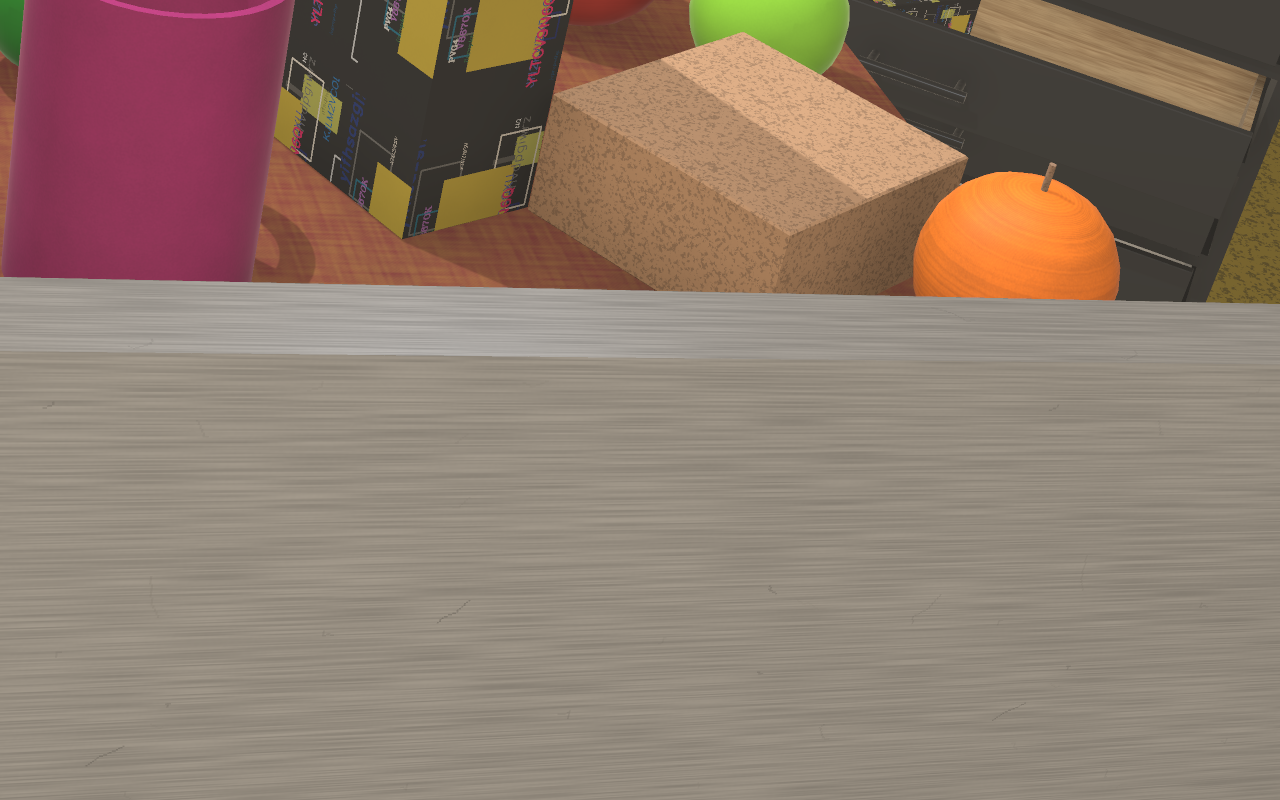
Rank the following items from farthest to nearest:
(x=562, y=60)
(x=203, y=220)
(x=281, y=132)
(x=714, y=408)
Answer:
1. (x=562, y=60)
2. (x=281, y=132)
3. (x=203, y=220)
4. (x=714, y=408)

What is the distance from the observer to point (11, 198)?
769 millimetres

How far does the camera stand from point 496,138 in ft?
2.829

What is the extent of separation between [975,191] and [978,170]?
1674 mm

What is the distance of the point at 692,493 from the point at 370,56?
18.18 inches

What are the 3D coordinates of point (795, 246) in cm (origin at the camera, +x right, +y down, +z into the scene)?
(5.2, -5.2, 82.7)

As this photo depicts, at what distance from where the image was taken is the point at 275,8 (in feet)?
2.399

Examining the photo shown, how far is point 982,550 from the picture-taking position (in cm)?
44.4

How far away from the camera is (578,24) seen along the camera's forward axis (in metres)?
1.018

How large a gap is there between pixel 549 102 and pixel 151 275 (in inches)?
6.97

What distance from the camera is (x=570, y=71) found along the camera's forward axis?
99.7 centimetres

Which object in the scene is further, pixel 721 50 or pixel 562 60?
pixel 562 60

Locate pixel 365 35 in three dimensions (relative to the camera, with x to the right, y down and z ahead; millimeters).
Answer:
(-94, -125, 844)

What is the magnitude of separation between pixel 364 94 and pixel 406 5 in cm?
4.2

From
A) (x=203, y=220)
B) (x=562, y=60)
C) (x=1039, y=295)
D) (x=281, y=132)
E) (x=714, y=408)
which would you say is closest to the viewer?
(x=714, y=408)

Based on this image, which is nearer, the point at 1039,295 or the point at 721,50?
the point at 1039,295

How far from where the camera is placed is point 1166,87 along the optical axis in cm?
246.7

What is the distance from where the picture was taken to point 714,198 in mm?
836

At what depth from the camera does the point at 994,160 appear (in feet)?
8.167

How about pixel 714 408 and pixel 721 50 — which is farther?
pixel 721 50

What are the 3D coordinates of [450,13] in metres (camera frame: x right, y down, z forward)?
(-0.062, -0.127, 0.812)

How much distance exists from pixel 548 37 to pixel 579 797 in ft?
1.472

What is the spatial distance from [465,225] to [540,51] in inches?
2.71
